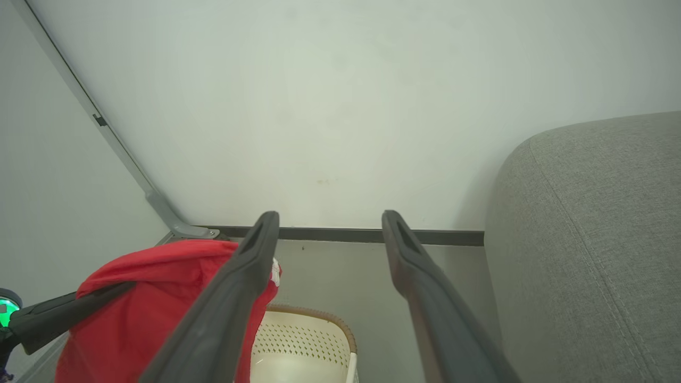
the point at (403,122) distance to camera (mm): 512
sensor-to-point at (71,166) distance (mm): 670
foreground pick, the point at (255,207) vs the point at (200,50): point at (200,50)
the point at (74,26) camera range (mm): 582
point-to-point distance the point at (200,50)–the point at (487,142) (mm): 616
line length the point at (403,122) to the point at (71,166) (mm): 873
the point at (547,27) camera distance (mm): 357
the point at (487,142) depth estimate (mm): 488
